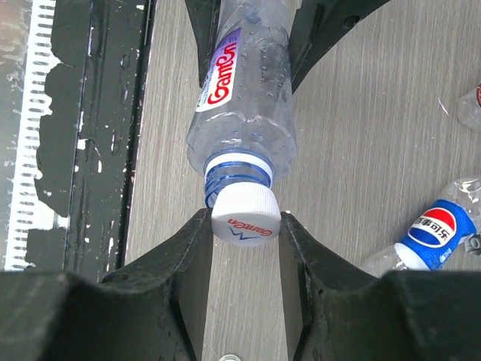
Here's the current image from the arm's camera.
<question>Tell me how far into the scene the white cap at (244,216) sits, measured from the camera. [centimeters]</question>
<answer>Close to 12.7 centimeters.</answer>
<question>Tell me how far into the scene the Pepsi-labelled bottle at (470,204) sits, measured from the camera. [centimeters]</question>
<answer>Close to 37.3 centimeters.</answer>
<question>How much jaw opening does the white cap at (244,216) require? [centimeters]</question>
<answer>About 2.7 centimeters.</answer>
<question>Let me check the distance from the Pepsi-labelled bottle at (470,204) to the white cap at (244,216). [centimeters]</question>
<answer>approx 35.5 centimeters</answer>
